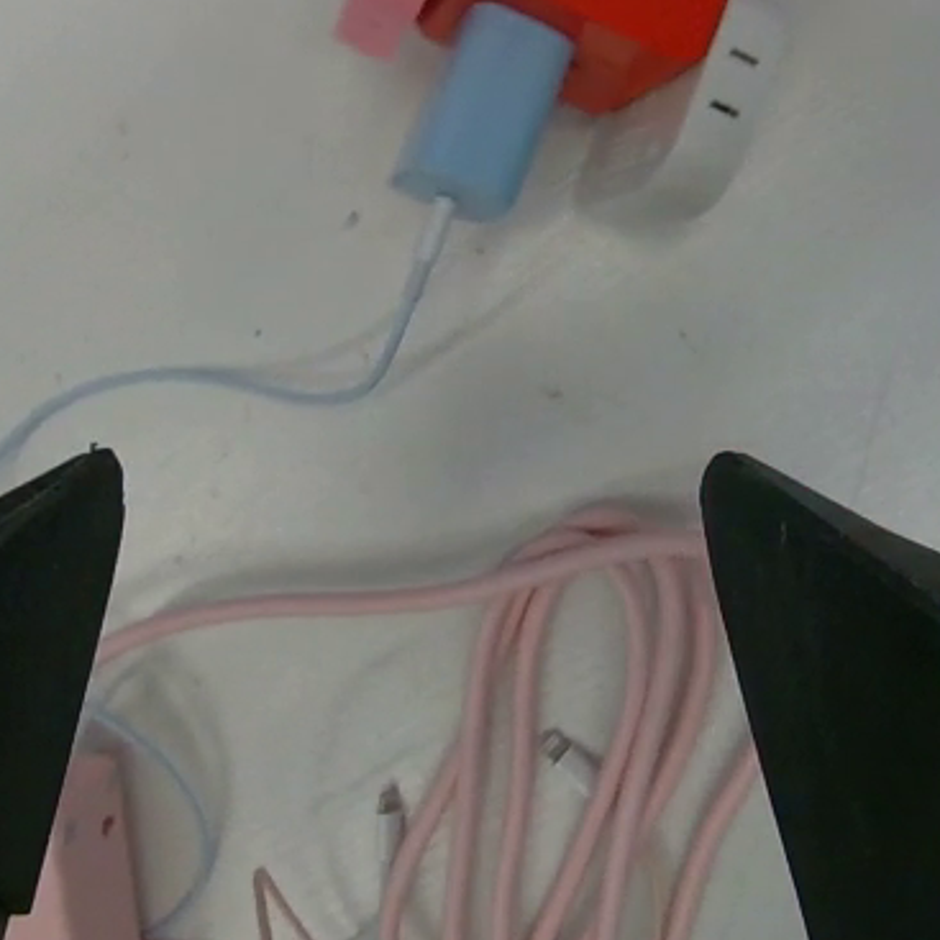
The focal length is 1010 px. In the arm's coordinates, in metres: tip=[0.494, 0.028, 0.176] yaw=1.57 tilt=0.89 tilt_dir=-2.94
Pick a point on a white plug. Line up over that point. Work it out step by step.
White plug: pixel (664, 157)
Going straight down, the gripper lands at: (544, 415)
Offset right in the picture ≈ 0.035 m
Offset up in the picture ≈ 0.064 m
Picture right, in the arm's axes = (cos(yaw), sin(yaw)) = (cos(1.57), sin(1.57)) = (0.001, 1.000)
Picture up, in the arm's axes = (-sin(yaw), cos(yaw)) = (-1.000, 0.001)
Move = offset right × picture right + offset up × picture up = 0.035 × (0.001, 1.000) + 0.064 × (-1.000, 0.001) = (-0.064, 0.035) m
Goal = tip + move = (0.494, 0.028) + (-0.064, 0.035) = (0.430, 0.063) m
Length of the move = √((-0.064)² + 0.035²) = 0.073 m
Lined up already (within 0.02 m)? 0.073 ≥ 0.02, so no
